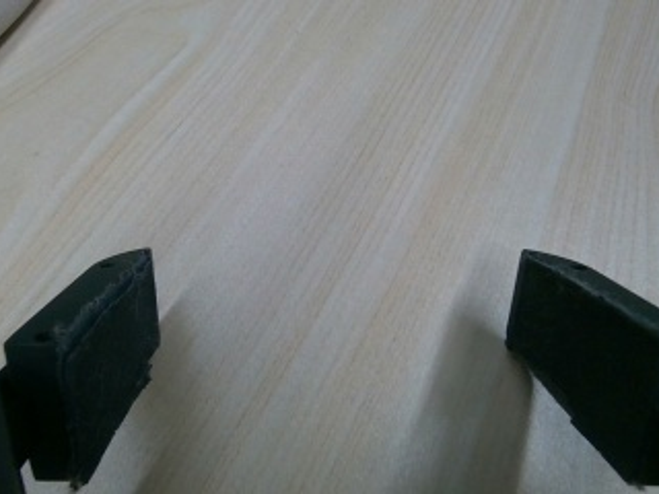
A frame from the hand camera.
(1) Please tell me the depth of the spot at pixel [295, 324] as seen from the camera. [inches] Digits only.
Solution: 4.2
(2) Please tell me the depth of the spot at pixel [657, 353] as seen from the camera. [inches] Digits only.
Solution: 2.5
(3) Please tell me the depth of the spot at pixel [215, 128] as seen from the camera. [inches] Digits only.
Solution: 5.2
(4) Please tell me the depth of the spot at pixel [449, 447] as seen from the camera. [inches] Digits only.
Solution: 3.8
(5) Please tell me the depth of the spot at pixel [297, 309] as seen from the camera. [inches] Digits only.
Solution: 4.3
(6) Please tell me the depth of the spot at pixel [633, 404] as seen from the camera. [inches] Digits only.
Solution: 2.7
